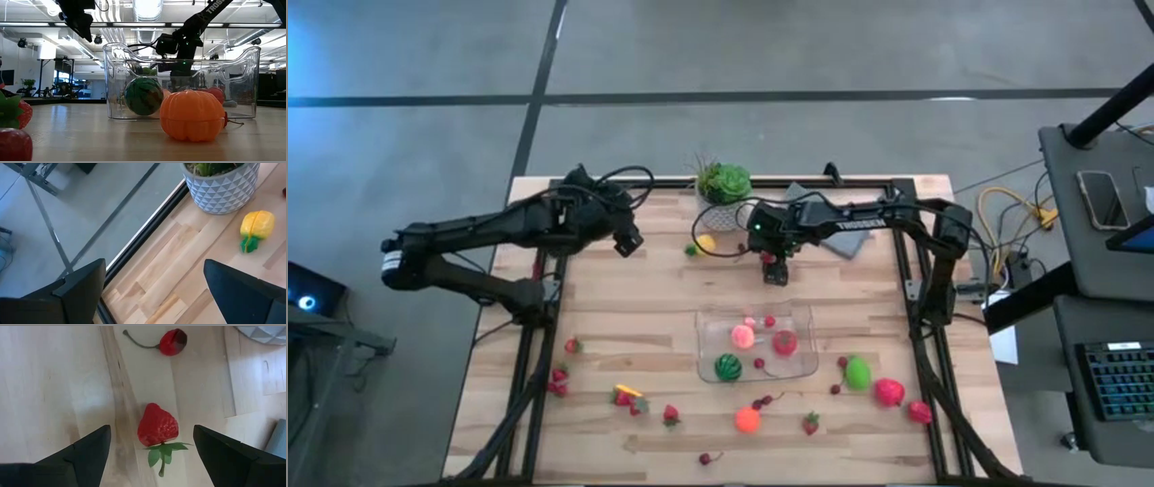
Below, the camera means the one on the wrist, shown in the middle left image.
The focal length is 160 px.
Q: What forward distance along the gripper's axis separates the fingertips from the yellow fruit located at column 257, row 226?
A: 16.8 centimeters
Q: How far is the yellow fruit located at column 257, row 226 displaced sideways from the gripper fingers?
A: 19.4 centimeters right
